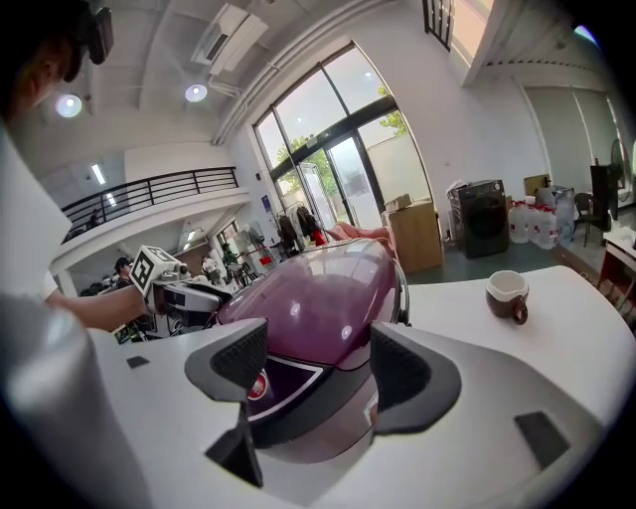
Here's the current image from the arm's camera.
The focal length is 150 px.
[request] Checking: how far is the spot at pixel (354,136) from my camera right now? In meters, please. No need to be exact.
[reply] 2.55 m
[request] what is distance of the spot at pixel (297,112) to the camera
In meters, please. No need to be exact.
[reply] 2.92 m
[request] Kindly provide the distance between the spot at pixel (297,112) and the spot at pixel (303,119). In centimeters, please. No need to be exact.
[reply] 30 cm
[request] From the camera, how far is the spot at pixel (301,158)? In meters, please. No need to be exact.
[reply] 3.31 m
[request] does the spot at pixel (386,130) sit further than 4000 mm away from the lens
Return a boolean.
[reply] false
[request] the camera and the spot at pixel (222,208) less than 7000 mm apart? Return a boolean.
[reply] true
